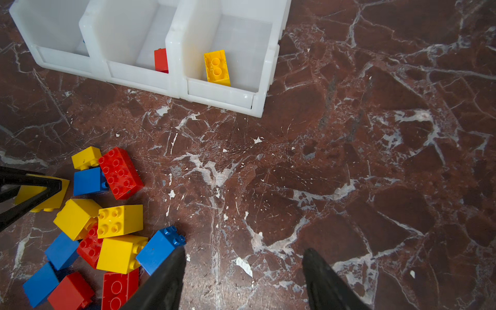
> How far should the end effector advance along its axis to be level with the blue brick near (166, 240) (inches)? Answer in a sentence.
To be level with the blue brick near (166, 240), the gripper must still advance 3.2 inches.
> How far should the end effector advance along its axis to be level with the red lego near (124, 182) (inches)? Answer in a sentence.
To be level with the red lego near (124, 182), the gripper must still advance 5.3 inches.
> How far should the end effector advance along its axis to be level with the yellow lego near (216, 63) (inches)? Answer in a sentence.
To be level with the yellow lego near (216, 63), the gripper must still advance 9.1 inches.
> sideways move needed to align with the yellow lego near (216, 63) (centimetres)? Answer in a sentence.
Seen from the wrist camera, the yellow lego near (216, 63) is offset from the fingertips by 3.5 centimetres left.
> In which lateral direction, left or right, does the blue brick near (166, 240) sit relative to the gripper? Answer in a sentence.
To grasp the blue brick near (166, 240), the jaws have to slide left.
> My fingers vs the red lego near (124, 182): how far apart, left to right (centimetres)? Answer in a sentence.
Measured sideways from the fingers, the position of the red lego near (124, 182) is 15.4 centimetres left.
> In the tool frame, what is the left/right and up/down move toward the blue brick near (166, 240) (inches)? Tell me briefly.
You'd move 3.4 inches left and 3.5 inches down.
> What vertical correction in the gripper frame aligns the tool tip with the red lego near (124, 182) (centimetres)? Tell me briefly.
It's 4.8 centimetres down.
